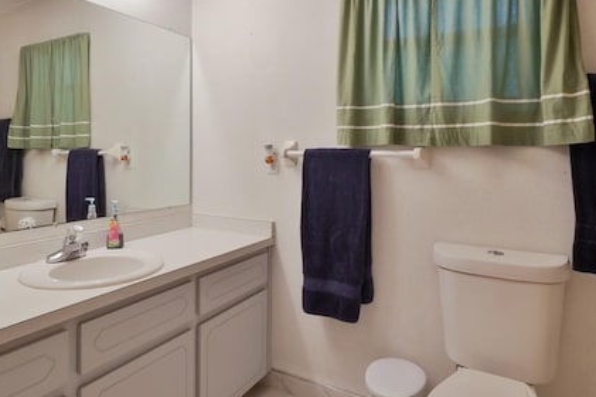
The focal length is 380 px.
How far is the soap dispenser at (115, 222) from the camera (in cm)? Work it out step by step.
Endpoints: (115, 200), (115, 249)
True size ≈ 21.8 cm
Size in pixels = 249 - 200 = 49 px
Distance from the camera = focal length × true size / size in pixels = 380 × 21.8 / 49 = 169.1 cm
